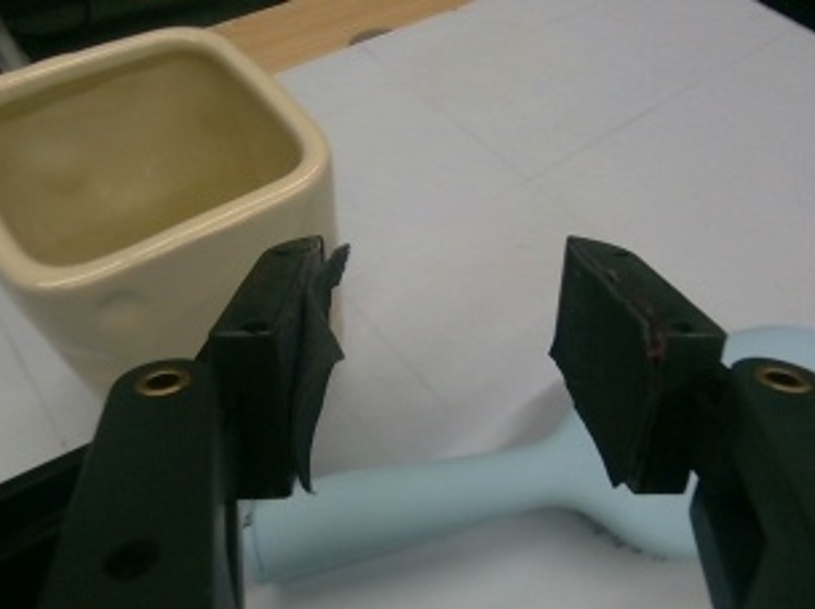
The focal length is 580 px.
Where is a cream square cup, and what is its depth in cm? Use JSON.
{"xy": [137, 188], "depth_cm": 19.4}
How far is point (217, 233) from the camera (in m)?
0.132
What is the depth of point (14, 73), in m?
0.154
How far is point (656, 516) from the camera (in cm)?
17.4
